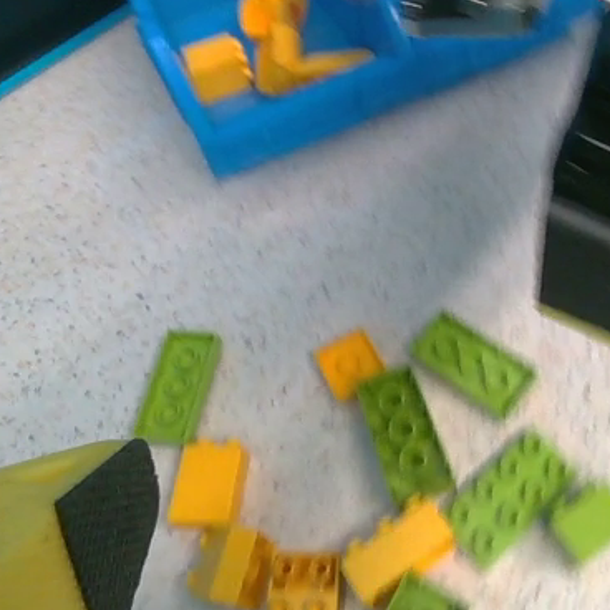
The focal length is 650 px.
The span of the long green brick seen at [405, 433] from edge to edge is 3.1 centimeters.
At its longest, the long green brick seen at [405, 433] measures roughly 6.4 centimeters.
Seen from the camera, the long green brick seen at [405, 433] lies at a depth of 31.7 centimeters.
